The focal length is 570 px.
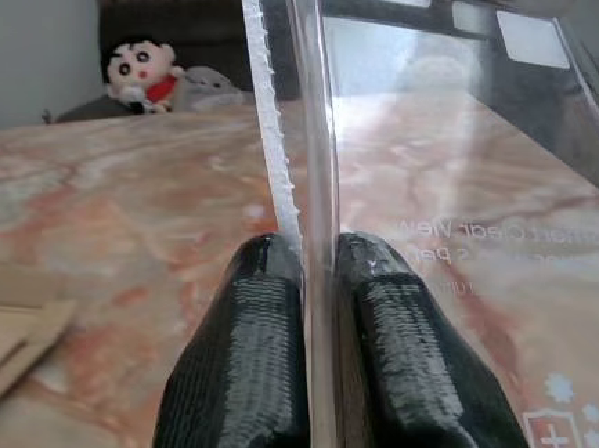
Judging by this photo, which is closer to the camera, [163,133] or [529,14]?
[529,14]

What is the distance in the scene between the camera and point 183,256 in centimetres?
42.6

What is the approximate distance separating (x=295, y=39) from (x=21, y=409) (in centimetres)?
25.0

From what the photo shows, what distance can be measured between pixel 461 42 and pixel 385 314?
0.374ft

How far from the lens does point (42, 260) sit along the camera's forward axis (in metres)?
0.44

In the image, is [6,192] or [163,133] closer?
[6,192]

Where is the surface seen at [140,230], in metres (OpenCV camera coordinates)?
(-0.139, 0.005, 0.482)

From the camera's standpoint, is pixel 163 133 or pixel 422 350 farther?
pixel 163 133

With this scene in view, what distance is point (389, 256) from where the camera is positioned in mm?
83

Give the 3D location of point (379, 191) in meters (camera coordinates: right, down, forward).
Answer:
(0.019, -0.008, 0.134)

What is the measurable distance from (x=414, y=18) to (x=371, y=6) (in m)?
0.01

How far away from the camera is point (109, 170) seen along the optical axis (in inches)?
26.25

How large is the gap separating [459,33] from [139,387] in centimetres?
23.1

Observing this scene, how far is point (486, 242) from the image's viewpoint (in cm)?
14.5

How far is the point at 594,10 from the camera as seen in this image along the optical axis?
0.490 feet

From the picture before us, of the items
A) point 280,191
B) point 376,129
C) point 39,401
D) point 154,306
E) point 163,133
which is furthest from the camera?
point 163,133

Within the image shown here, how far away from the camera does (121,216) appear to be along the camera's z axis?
519mm

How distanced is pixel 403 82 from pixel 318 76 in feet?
0.12

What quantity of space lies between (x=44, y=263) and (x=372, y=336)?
42.9 cm

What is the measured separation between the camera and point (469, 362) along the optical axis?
62 millimetres

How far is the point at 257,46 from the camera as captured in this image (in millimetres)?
116

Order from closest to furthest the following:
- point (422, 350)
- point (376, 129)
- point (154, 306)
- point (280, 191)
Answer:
point (422, 350) < point (280, 191) < point (376, 129) < point (154, 306)

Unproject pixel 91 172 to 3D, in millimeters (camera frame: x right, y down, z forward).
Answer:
(-253, -64, 667)
